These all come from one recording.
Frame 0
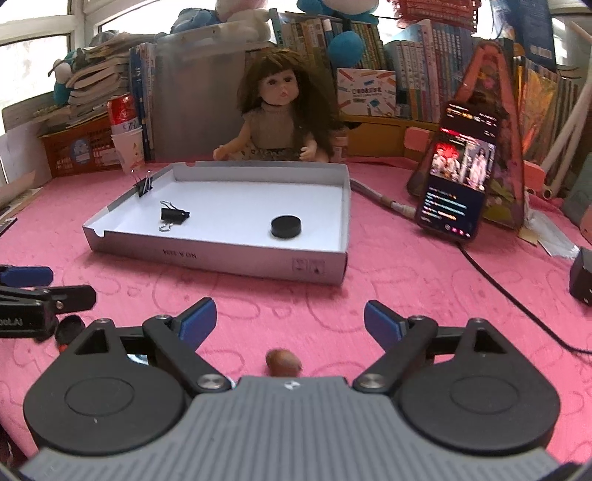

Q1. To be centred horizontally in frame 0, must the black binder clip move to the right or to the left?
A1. right

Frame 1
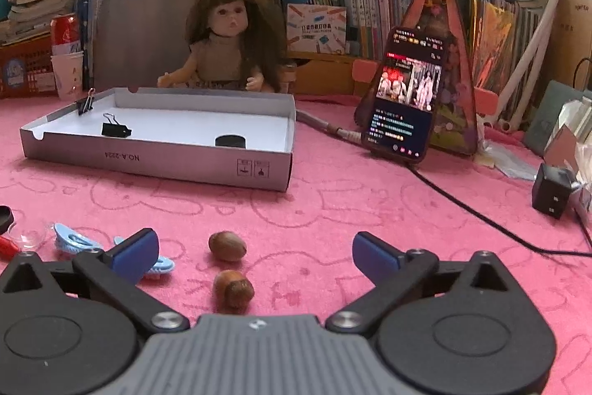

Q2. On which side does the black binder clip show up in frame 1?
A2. left

